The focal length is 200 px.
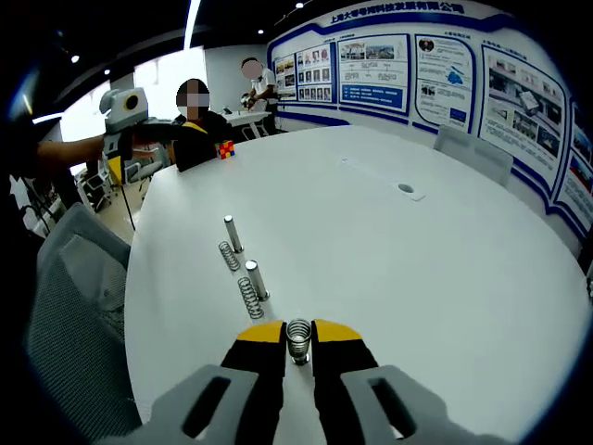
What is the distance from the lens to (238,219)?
13.17 inches

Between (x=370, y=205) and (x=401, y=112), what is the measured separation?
2154mm

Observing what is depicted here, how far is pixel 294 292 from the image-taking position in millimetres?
218

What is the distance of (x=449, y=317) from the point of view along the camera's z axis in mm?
166

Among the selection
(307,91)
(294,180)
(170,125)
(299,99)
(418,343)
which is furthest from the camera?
(299,99)

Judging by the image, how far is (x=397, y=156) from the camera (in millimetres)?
598

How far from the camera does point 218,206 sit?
377mm

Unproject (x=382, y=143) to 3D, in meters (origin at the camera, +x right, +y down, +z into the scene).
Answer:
(0.353, -0.371, 0.730)

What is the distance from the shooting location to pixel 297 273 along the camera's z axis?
0.241m

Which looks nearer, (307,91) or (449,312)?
(449,312)

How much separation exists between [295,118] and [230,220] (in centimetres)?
403.2

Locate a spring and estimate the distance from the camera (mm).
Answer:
[296,340], 104 mm

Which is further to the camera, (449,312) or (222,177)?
(222,177)

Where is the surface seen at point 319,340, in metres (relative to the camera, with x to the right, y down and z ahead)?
(0.009, 0.053, 0.083)

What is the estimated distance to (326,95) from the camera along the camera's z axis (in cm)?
257.3

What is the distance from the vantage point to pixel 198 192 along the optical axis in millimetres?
438

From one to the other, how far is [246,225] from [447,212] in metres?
0.406

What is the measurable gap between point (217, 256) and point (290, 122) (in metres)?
4.217
